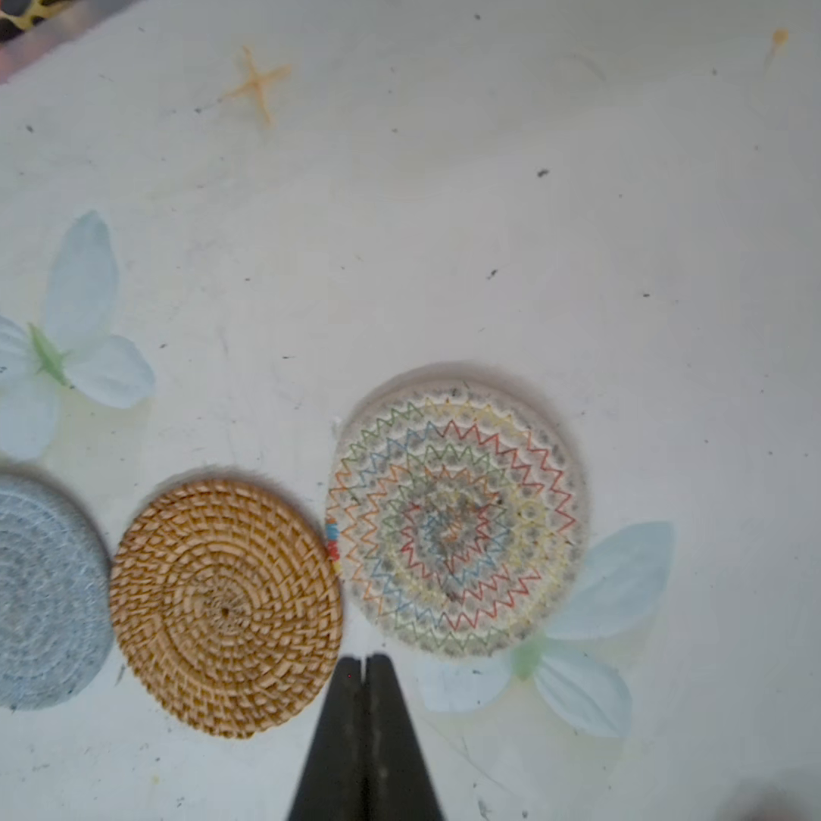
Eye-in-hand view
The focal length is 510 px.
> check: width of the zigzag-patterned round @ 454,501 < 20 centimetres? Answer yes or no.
Yes.
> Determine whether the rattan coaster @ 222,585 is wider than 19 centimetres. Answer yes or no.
No.
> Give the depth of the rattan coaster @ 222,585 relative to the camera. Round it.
Approximately 23 centimetres.
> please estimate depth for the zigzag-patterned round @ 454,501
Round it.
Approximately 21 centimetres.
